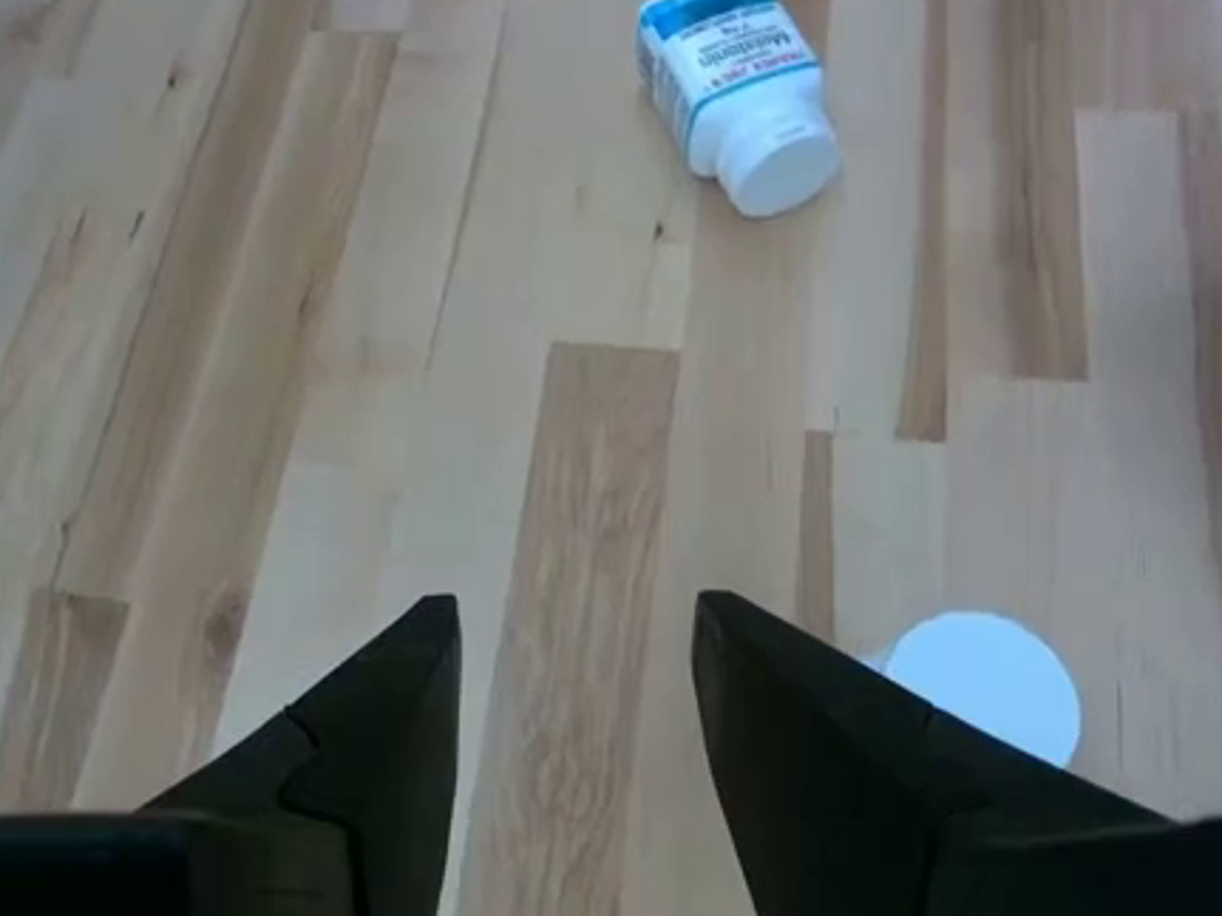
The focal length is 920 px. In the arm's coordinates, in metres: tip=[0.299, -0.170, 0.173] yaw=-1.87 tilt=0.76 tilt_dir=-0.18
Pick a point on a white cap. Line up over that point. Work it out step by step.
White cap: at (781, 154)
Going straight down, the gripper lands at: (600, 777)
Gap right in the image ≈ 0.071 m
Gap up in the image ≈ 0.196 m
Image right, in the arm's axes = (cos(yaw), sin(yaw)) = (cos(-1.87), sin(-1.87)) = (-0.295, -0.956)
Image up, in the arm's axes = (-sin(yaw), cos(yaw)) = (0.956, -0.295)
Move = gap right × image right + gap up × image up = 0.071 × (-0.295, -0.956) + 0.196 × (0.956, -0.295) = (0.166, -0.126) m
Goal = tip + move = (0.299, -0.170) + (0.166, -0.126) = (0.465, -0.296) m
Distance to move = √(0.166² + (-0.126)²) = 0.208 m
Lined up before the move (within 0.02 m)? 0.208 ≥ 0.02, so no
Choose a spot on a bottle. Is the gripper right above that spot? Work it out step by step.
Bottle: at (730, 69)
Going straight down, the gripper lands at: (600, 777)
Gap right in the image ≈ 0.057 m
Gap up in the image ≈ 0.228 m
Image right, in the arm's axes = (cos(yaw), sin(yaw)) = (cos(-1.87), sin(-1.87)) = (-0.295, -0.956)
Image up, in the arm's axes = (-sin(yaw), cos(yaw)) = (0.956, -0.295)
Move = gap right × image right + gap up × image up = 0.057 × (-0.295, -0.956) + 0.228 × (0.956, -0.295) = (0.201, -0.122) m
Goal = tip + move = (0.299, -0.170) + (0.201, -0.122) = (0.500, -0.292) m
Distance to move = √(0.201² + (-0.122)²) = 0.235 m
Lined up (within 0.02 m)? 0.235 ≥ 0.02, so no
